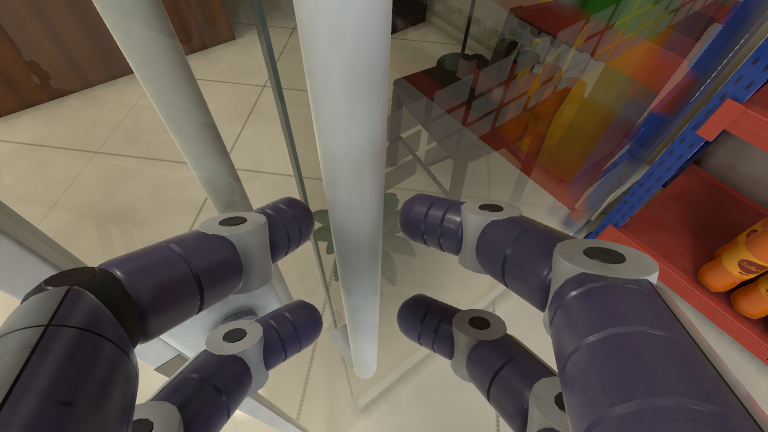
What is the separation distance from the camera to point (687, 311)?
1396 mm

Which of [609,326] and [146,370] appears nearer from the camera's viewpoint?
[609,326]

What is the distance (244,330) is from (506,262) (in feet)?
0.406

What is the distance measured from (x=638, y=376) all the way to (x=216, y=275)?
121 mm

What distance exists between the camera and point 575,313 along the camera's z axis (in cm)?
9.3

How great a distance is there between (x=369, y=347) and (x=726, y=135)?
190.4 cm

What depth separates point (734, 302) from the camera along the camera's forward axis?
123.4 centimetres

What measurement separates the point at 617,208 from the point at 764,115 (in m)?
0.508

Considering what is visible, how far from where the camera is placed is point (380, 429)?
1.148 m

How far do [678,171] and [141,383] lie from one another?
226.6 cm

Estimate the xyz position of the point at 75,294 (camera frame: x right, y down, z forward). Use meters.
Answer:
(-0.077, 0.020, 0.093)

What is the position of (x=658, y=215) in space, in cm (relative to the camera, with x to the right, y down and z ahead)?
(107.6, -0.2, 146.2)

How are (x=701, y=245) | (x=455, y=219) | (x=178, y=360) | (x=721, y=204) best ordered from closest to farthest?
(x=455, y=219)
(x=178, y=360)
(x=701, y=245)
(x=721, y=204)

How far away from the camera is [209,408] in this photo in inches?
5.58

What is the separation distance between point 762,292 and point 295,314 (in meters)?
1.549

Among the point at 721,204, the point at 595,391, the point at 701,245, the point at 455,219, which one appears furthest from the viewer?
the point at 721,204

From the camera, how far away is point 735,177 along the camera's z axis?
1.557 metres

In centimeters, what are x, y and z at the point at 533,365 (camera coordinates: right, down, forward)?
(6.1, 6.1, 15.3)

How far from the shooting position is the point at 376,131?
11.3cm

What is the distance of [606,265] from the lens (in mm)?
108

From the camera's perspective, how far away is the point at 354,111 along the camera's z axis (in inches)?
4.06

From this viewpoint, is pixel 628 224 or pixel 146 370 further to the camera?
pixel 628 224

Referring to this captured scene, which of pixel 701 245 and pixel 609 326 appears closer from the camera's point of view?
pixel 609 326
